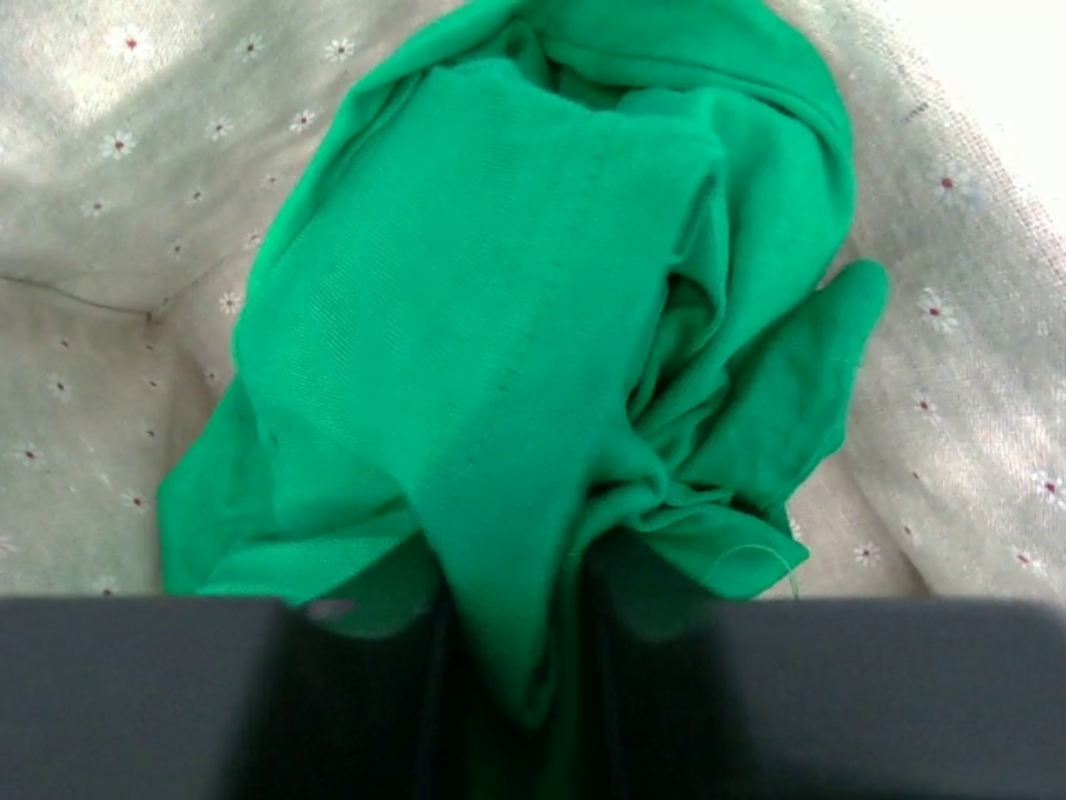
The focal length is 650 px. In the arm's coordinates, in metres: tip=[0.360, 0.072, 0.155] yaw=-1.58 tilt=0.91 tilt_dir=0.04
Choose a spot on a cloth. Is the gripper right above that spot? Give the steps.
Cloth: pixel (535, 329)
Where the gripper would land: (527, 490)
Gap right in the image ≈ 0.006 m
Gap up in the image ≈ 0.028 m
Image right, in the arm's axes = (cos(yaw), sin(yaw)) = (cos(-1.58), sin(-1.58)) = (-0.009, -1.000)
Image up, in the arm's axes = (-sin(yaw), cos(yaw)) = (1.000, -0.009)
Move = gap right × image right + gap up × image up = 0.006 × (-0.009, -1.000) + 0.028 × (1.000, -0.009) = (0.028, -0.006) m
Target = tip + move = (0.360, 0.072) + (0.028, -0.006) = (0.388, 0.066) m
Distance to move = √(0.028² + (-0.006)²) = 0.029 m
Lined up (within 0.02 m)? 0.029 ≥ 0.02, so no
